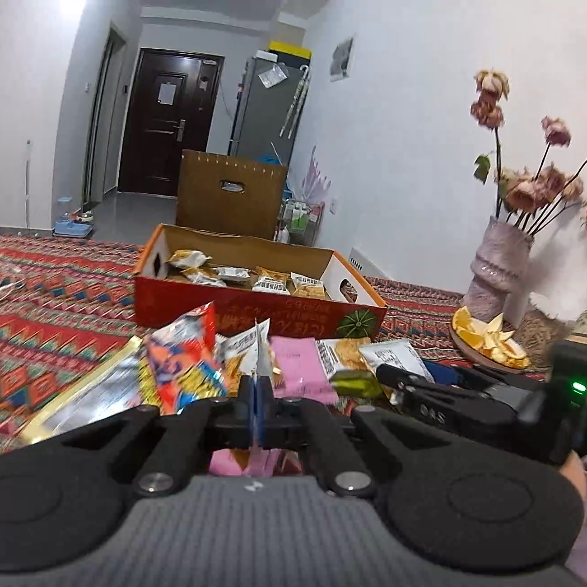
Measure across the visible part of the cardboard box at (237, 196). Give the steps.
Physical size ≈ 38.2 cm
Edge pixels: (178, 187), (281, 203)
Size in pixels = √((281 − 178)² + (203 − 187)²) = 104 px
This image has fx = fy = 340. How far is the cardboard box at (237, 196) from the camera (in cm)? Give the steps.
Depth = focal length × physical size / size in pixels = 340 × 38.2 / 104 = 124.9 cm
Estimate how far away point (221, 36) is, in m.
3.527
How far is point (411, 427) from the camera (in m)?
0.082
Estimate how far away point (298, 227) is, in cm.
200.0
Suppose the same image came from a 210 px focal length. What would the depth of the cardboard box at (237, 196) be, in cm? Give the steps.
Depth = focal length × physical size / size in pixels = 210 × 38.2 / 104 = 77.1 cm
